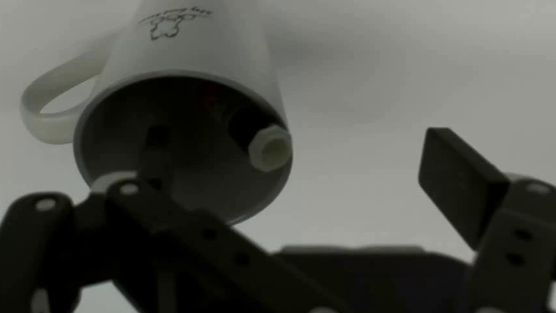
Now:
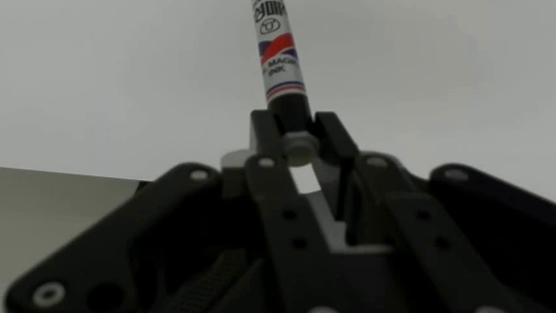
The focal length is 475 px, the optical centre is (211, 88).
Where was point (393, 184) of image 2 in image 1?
on the gripper
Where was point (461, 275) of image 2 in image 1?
on the gripper
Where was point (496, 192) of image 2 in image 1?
on the gripper
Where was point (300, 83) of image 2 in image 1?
moved
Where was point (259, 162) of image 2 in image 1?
on the gripper
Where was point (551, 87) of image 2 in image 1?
hidden
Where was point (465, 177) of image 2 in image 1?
on the gripper
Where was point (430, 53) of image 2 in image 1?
hidden
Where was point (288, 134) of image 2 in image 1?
on the gripper
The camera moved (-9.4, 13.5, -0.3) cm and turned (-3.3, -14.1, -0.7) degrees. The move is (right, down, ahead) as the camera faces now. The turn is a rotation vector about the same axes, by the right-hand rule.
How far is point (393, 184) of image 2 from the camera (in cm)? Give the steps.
Match in image 1: it moves with the camera, so can't triangulate
Depth by eye ≈ 11.8 cm
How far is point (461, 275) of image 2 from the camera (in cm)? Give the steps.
Match in image 1: it moves with the camera, so can't triangulate
Depth by eye ≈ 7.8 cm
